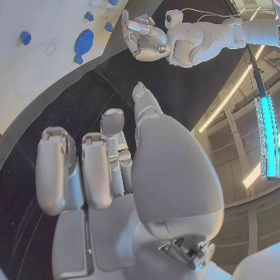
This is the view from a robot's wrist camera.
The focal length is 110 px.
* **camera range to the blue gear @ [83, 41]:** 18.8 cm.
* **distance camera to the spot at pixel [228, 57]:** 84.4 cm.
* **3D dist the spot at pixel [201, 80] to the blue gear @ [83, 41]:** 124.5 cm.
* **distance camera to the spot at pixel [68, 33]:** 13.9 cm.
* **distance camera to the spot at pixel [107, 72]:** 81.4 cm.
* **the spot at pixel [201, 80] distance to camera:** 101.2 cm.
